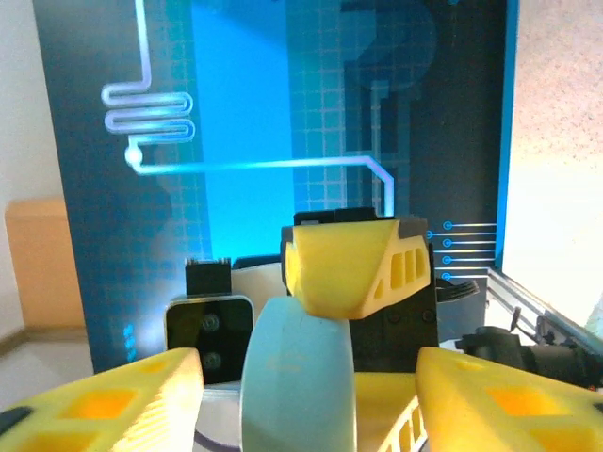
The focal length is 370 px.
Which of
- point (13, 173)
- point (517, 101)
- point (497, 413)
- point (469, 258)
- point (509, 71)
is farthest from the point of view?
point (13, 173)

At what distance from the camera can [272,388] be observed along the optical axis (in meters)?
0.077

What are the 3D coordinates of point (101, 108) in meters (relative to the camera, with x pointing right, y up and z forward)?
(-0.435, 0.261, 0.789)

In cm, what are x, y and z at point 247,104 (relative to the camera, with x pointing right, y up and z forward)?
(-11.4, 25.9, 75.7)

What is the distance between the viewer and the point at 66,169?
822 mm

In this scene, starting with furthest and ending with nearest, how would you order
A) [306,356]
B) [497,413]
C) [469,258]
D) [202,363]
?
[469,258]
[202,363]
[306,356]
[497,413]

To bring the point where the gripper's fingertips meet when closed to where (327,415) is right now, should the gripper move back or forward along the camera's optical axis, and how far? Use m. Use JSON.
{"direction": "back", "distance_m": 0.019}

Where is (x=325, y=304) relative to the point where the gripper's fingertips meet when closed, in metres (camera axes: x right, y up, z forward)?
(0.005, 0.015, 0.003)

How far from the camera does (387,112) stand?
0.732 meters

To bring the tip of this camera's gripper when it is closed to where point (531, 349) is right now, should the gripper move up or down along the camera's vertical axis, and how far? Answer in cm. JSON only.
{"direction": "down", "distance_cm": 11.3}

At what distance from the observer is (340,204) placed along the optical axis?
77.6 cm

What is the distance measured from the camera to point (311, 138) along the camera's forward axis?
2.485 feet

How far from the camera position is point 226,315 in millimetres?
176

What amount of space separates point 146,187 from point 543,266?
77.0cm

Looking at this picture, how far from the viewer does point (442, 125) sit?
726 mm

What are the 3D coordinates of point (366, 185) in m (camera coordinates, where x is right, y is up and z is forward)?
(0.132, 0.093, 0.763)

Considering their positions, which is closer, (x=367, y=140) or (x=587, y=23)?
(x=587, y=23)

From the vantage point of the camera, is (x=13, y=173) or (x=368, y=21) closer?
(x=368, y=21)

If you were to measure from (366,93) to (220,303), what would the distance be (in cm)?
65.4

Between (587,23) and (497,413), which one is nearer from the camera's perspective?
(497,413)

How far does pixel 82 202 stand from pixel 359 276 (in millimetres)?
901

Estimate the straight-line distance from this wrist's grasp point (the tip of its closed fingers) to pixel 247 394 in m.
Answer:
0.020

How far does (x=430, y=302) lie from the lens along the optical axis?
0.165 meters

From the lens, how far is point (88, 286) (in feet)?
2.882

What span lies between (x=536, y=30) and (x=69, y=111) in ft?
2.954

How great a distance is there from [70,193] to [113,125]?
0.626 feet

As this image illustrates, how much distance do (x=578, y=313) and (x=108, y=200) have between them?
2.911 ft
